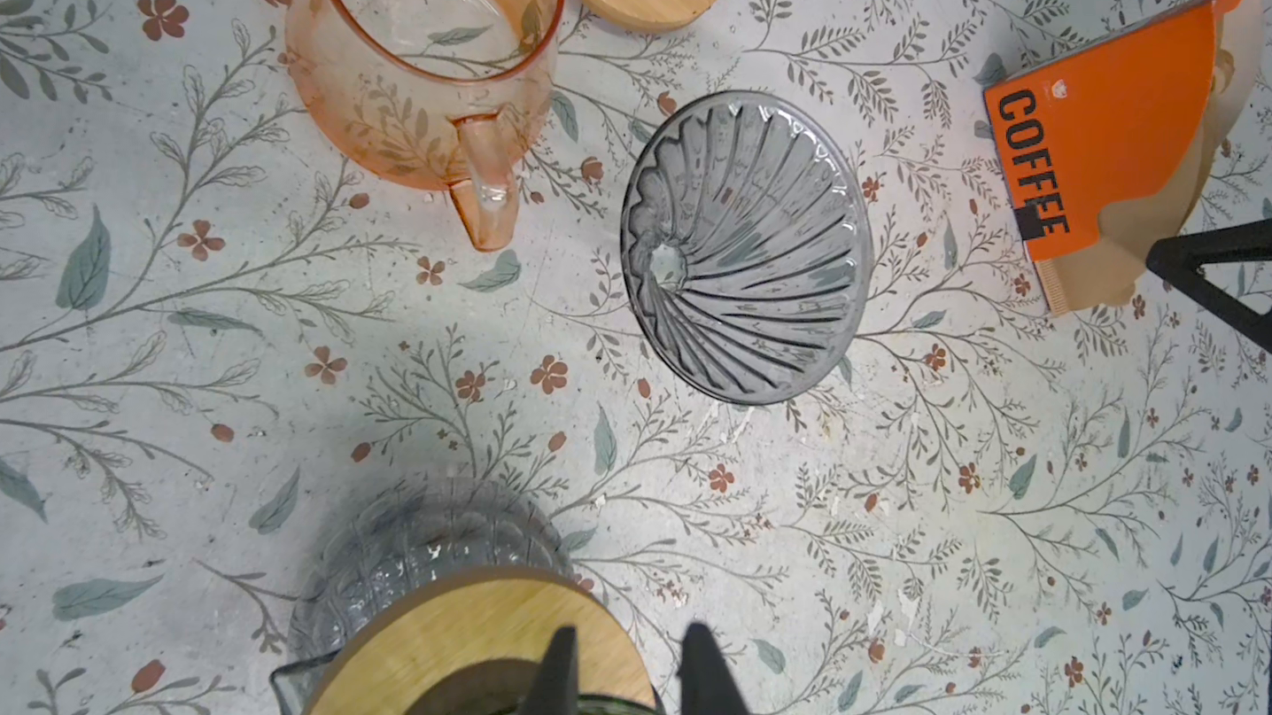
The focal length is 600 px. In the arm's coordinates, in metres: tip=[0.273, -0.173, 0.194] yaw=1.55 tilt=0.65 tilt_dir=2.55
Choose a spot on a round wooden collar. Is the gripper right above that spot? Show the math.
Round wooden collar: pixel (477, 624)
Where the gripper would land: (469, 477)
Offset right in the image ≈ -0.011 m
Offset up in the image ≈ -0.021 m
Image right, in the arm's axes = (cos(yaw), sin(yaw)) = (cos(1.55), sin(1.55)) = (0.021, 1.000)
Image up, in the arm's axes = (-sin(yaw), cos(yaw)) = (-1.000, 0.021)
Move = offset right * image right + offset up * image up = -0.011 * (0.021, 1.000) + (-0.021) * (-1.000, 0.021) = (0.021, -0.011) m
Goal = tip + move = (0.273, -0.173) + (0.021, -0.011) = (0.294, -0.184) m
Distance to move = sqrt(0.021^2 + (-0.011)^2) = 0.024 m
Lined up (within 0.02 m)? 0.024 >= 0.02, so no
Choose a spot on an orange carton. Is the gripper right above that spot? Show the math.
Orange carton: pixel (1115, 122)
Where the gripper would land: (469, 477)
Offset right in the image ≈ 0.340 m
Offset up in the image ≈ 0.168 m
Image right, in the arm's axes = (cos(yaw), sin(yaw)) = (cos(1.55), sin(1.55)) = (0.021, 1.000)
Image up, in the arm's axes = (-sin(yaw), cos(yaw)) = (-1.000, 0.021)
Move = offset right * image right + offset up * image up = 0.340 * (0.021, 1.000) + 0.168 * (-1.000, 0.021) = (-0.161, 0.344) m
Goal = tip + move = (0.273, -0.173) + (-0.161, 0.344) = (0.112, 0.171) m
Distance to move = sqrt((-0.161)^2 + 0.344^2) = 0.380 m
Lined up (within 0.02 m)? 0.380 >= 0.02, so no
